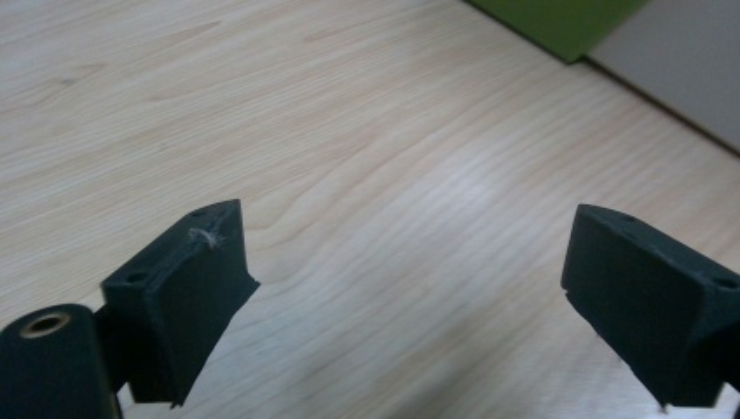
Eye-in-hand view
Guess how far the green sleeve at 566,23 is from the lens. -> 18.6 centimetres
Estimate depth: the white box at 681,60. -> 16.0 centimetres
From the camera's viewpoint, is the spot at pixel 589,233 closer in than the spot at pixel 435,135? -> yes
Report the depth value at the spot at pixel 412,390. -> 11.9 centimetres
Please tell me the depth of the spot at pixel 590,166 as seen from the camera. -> 16.2 centimetres
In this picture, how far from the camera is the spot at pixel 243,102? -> 20.0 centimetres
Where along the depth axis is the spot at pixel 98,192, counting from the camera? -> 17.2 centimetres
